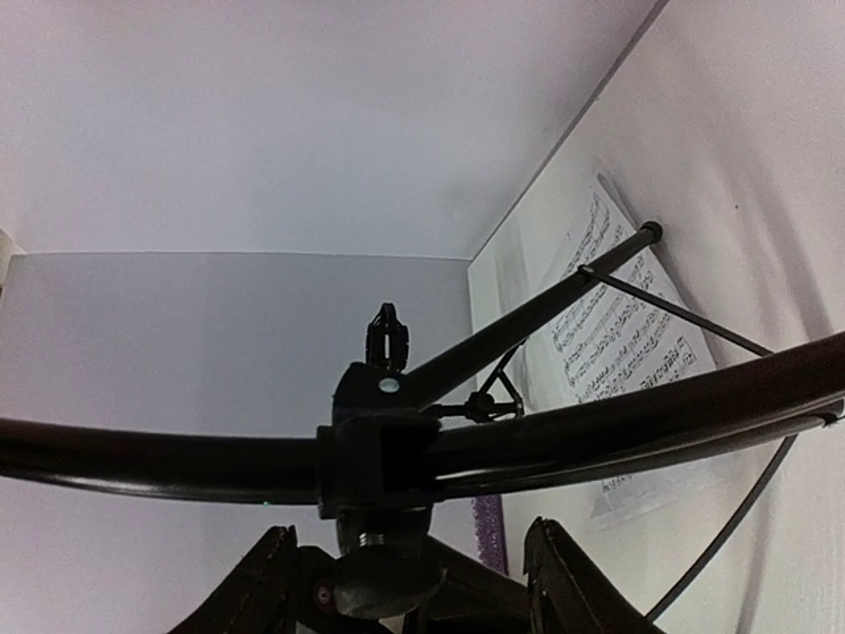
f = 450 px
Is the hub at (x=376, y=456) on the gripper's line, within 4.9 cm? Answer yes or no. Yes.
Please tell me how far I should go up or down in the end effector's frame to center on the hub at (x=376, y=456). Up: 2.2 cm.
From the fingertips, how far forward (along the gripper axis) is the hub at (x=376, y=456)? 0.9 cm.
